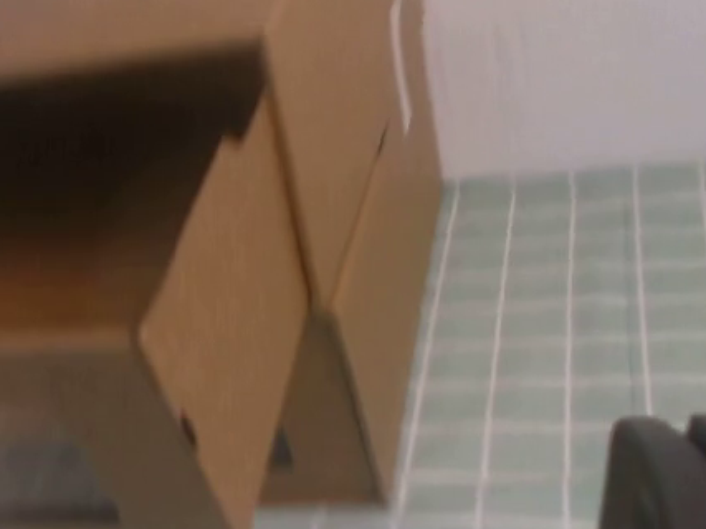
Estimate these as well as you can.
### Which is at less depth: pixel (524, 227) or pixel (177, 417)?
pixel (177, 417)

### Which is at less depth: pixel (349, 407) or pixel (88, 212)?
pixel (349, 407)

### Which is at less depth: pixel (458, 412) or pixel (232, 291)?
pixel (232, 291)

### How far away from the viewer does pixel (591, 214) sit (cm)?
74.7

